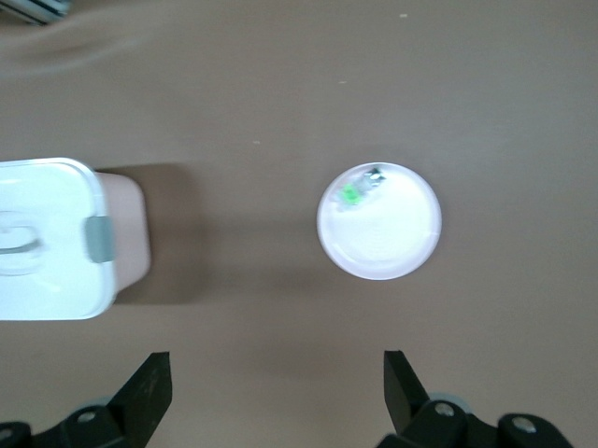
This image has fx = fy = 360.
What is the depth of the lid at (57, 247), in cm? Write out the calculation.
Actual span ≈ 24.2 cm
Opposite edges: (57, 158), (57, 319)
Span in pixels = 319 - 158 = 161 px
Distance = focal length · actual span / span in pixels = 360 · 24.2 / 161 = 54.1 cm
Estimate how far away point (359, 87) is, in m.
0.564
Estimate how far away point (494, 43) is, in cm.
52.1
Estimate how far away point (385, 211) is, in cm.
57.4
